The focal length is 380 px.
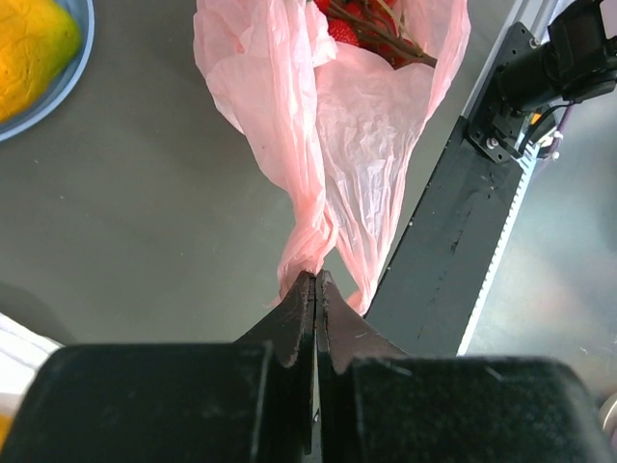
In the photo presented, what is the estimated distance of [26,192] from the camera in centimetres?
24.5

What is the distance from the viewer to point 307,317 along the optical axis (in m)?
0.099

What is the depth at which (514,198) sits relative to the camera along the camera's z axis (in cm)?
45.3

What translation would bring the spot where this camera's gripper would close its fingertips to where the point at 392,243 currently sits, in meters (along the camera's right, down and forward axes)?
(0.077, -0.008, 0.223)

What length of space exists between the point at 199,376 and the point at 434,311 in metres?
0.380

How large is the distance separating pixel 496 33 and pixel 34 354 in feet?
1.885

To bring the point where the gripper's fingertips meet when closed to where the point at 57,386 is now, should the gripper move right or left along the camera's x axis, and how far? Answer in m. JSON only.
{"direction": "left", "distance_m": 0.023}

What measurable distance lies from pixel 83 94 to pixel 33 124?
0.039 m

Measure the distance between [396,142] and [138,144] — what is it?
190 mm

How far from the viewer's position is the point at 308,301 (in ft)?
0.368

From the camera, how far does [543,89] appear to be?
405mm

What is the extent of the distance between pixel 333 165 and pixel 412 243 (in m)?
0.216

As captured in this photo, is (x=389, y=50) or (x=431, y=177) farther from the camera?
(x=431, y=177)

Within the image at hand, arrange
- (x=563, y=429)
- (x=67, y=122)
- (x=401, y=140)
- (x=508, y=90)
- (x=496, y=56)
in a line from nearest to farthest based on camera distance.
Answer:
(x=563, y=429) < (x=401, y=140) < (x=67, y=122) < (x=508, y=90) < (x=496, y=56)

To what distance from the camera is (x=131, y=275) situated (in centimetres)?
26.8

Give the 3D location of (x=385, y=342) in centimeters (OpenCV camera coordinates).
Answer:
(1.6, 2.5, 8.4)

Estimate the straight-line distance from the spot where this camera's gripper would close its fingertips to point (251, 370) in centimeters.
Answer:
11.6

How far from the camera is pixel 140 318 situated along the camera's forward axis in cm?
26.8

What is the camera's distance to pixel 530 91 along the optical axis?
416 mm

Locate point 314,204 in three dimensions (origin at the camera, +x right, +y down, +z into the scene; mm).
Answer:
(0, -10, 135)

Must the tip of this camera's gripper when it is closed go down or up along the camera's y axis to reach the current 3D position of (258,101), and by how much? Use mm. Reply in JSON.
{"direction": "up", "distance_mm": 74}

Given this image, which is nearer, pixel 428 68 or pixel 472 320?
pixel 428 68

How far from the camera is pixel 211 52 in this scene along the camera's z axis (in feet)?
0.641

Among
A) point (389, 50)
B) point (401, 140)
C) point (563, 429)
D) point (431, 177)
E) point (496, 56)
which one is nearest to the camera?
point (563, 429)

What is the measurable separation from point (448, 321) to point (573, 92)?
0.262 metres

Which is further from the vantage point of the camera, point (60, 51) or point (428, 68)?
point (428, 68)

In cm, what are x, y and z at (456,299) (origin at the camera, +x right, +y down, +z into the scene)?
(15.1, 7.1, 39.6)
